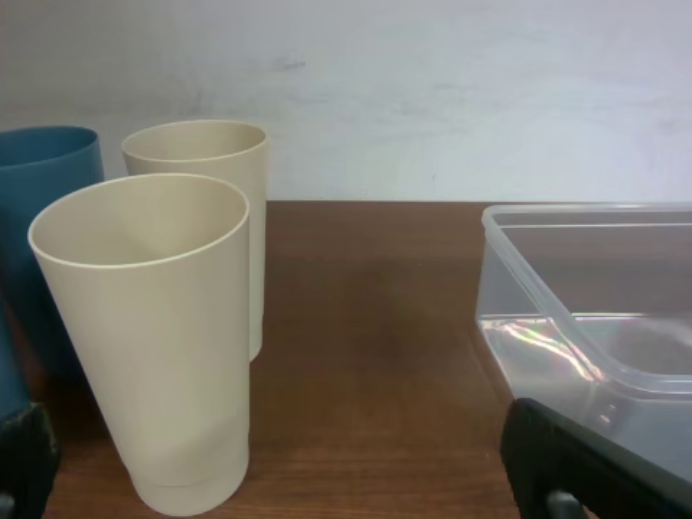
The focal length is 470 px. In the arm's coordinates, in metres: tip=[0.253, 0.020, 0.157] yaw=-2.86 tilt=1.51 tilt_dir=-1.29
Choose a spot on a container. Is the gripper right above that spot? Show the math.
Container: at (610, 317)
Where the gripper would land: below the picture
Offset right in the picture ≈ 0.277 m
Offset up in the picture ≈ 0.254 m
Picture right, in the arm's axes = (cos(yaw), sin(yaw)) = (cos(-2.86), sin(-2.86)) = (-0.961, -0.278)
Picture up, in the arm's axes = (-sin(yaw), cos(yaw)) = (0.278, -0.961)
Move = offset right × picture right + offset up × picture up = 0.277 × (-0.961, -0.278) + 0.254 × (0.278, -0.961) = (-0.196, -0.321) m
Goal = tip + move = (0.253, 0.020) + (-0.196, -0.321) = (0.057, -0.301) m
Length of the move = √((-0.196)² + (-0.321)²) = 0.376 m
Lined up (within 0.02 m)? 0.376 ≥ 0.02, so no
